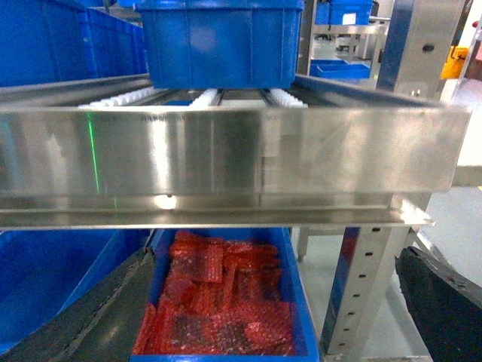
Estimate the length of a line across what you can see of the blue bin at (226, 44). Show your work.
Physical size ~ 31.4 cm
Edge pixels: (147, 44), (297, 44)
Size in pixels = 297 - 147 = 150 px
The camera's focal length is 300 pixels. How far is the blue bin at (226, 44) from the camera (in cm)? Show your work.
Distance = focal length * physical size / size in pixels = 300 * 31.4 / 150 = 62.8 cm
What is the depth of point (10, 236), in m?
0.740
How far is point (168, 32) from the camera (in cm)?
63.0
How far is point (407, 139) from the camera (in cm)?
23.1
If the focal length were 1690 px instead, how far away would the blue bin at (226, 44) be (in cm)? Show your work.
Distance = focal length * physical size / size in pixels = 1690 * 31.4 / 150 = 353.8 cm
